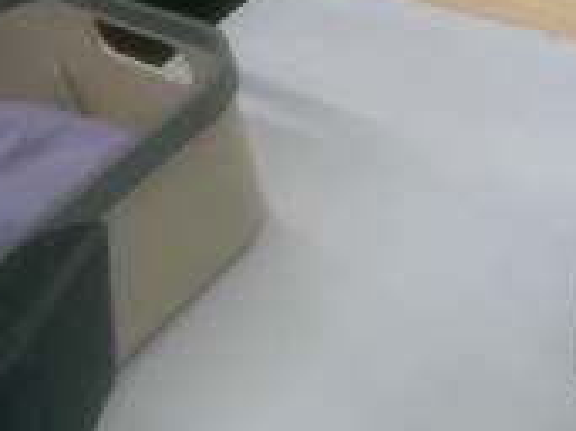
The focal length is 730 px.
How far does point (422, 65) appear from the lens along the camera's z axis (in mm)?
398

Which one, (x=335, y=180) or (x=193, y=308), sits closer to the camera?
(x=193, y=308)

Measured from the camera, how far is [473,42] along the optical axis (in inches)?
15.86

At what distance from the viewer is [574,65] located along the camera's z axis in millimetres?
367

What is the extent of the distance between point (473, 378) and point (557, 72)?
0.180 m

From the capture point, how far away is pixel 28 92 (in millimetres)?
420

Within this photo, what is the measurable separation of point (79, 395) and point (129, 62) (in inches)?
12.53

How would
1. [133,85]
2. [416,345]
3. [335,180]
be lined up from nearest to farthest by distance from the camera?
1. [416,345]
2. [335,180]
3. [133,85]

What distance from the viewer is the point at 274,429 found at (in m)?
0.269

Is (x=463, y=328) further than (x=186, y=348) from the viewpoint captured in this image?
No

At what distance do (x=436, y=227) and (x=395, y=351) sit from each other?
6.4cm

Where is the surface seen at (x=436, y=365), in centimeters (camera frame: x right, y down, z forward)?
(5.5, 5.5, 27.0)

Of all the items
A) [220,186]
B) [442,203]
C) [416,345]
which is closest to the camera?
[416,345]

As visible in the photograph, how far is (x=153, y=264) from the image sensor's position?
29.0 cm

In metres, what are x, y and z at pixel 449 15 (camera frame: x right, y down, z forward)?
(0.094, -0.116, 0.426)

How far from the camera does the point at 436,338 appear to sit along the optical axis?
279mm

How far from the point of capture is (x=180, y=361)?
301mm

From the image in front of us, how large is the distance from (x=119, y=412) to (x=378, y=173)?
0.520 feet

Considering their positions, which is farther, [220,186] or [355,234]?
[355,234]

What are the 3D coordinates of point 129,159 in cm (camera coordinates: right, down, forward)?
(-5.6, -1.9, 25.7)

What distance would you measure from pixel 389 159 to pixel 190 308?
11.8 cm

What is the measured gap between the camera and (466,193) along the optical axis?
32.6 cm

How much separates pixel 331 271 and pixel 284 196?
0.055 meters
